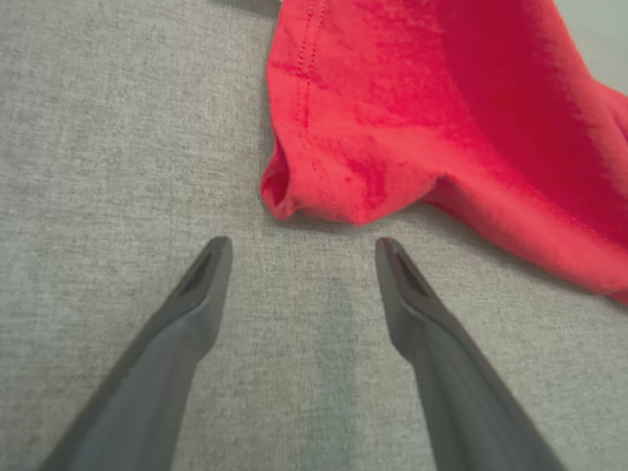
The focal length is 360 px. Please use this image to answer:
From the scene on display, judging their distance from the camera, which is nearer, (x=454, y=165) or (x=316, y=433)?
(x=316, y=433)

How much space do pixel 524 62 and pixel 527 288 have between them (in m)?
0.095

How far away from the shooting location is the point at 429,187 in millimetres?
134

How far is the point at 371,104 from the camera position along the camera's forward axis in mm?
150

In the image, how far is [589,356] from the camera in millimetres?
164

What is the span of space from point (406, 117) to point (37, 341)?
0.488 ft

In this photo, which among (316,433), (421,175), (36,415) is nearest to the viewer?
(36,415)

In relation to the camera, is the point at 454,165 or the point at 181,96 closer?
the point at 181,96

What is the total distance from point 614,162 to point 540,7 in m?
0.072

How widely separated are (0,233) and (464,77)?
0.177m

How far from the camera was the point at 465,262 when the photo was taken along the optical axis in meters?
0.148

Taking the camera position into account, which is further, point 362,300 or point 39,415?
point 362,300

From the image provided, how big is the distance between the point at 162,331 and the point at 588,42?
1.594ft

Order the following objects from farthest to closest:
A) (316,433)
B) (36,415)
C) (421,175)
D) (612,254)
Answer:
(612,254) > (421,175) > (316,433) > (36,415)

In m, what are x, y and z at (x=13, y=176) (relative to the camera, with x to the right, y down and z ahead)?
(-0.081, -0.016, 0.090)

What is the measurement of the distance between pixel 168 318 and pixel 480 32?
0.164 metres

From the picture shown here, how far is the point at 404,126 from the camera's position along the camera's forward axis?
15.3cm

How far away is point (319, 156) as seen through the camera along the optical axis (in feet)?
0.411

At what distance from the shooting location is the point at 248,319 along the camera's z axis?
0.345 ft

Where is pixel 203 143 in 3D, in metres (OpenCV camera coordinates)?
(-0.037, -0.031, 0.117)

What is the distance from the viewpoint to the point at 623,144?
0.517 ft

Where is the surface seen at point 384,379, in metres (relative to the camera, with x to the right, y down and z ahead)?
(0.022, 0.046, 0.118)

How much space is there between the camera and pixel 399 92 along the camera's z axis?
0.506 ft
